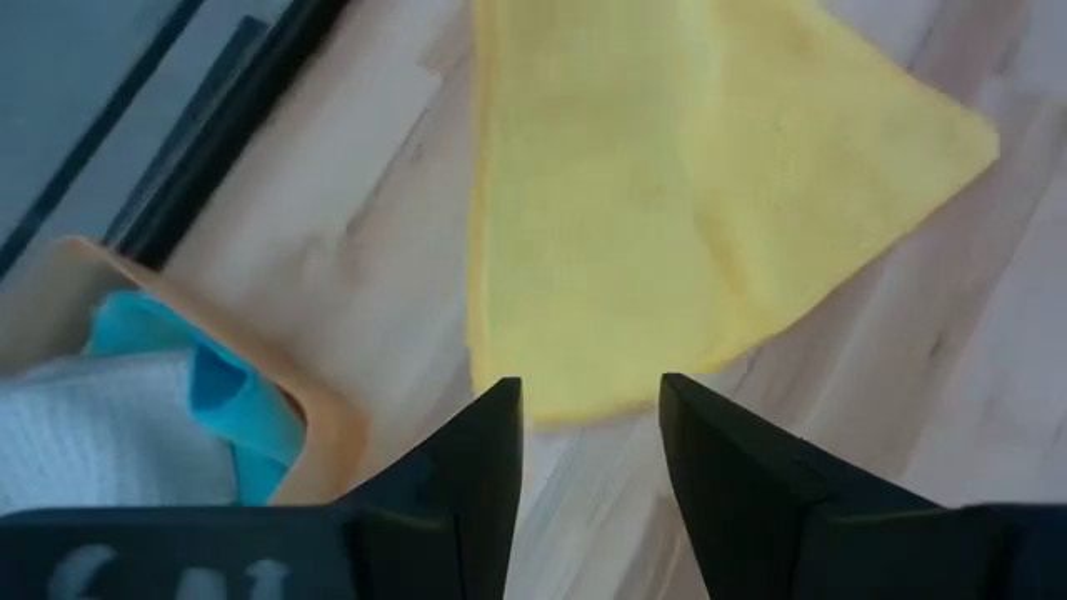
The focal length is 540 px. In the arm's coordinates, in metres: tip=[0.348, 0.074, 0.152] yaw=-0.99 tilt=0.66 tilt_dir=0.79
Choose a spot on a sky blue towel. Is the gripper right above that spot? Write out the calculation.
Sky blue towel: pixel (239, 407)
Spot straight below the gripper: (613, 439)
Gap right in the image ≈ -0.152 m
Gap up in the image ≈ 0.011 m
Image right, in the arm's axes = (cos(yaw), sin(yaw)) = (cos(-0.99), sin(-0.99)) = (0.549, -0.836)
Image up, in the arm's axes = (-sin(yaw), cos(yaw)) = (0.836, 0.549)
Move = gap right · image right + gap up · image up = -0.152 · (0.549, -0.836) + 0.011 · (0.836, 0.549) = (-0.074, 0.133) m
New position = tip + move = (0.348, 0.074) + (-0.074, 0.133) = (0.274, 0.207) m
Distance to move = √((-0.074)² + 0.133²) = 0.152 m
Lined up (within 0.02 m)? 0.152 ≥ 0.02, so no
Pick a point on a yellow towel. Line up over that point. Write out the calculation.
Yellow towel: pixel (717, 152)
Spot straight below the gripper: (613, 439)
Gap right in the image ≈ 0.060 m
Gap up in the image ≈ 0.144 m
Image right, in the arm's axes = (cos(yaw), sin(yaw)) = (cos(-0.99), sin(-0.99)) = (0.549, -0.836)
Image up, in the arm's axes = (-sin(yaw), cos(yaw)) = (0.836, 0.549)
Move = gap right · image right + gap up · image up = 0.060 · (0.549, -0.836) + 0.144 · (0.836, 0.549) = (0.153, 0.029) m
New position = tip + move = (0.348, 0.074) + (0.153, 0.029) = (0.501, 0.103) m
Distance to move = √(0.153² + 0.029²) = 0.156 m
Lined up before moving (within 0.02 m)? 0.156 ≥ 0.02, so no
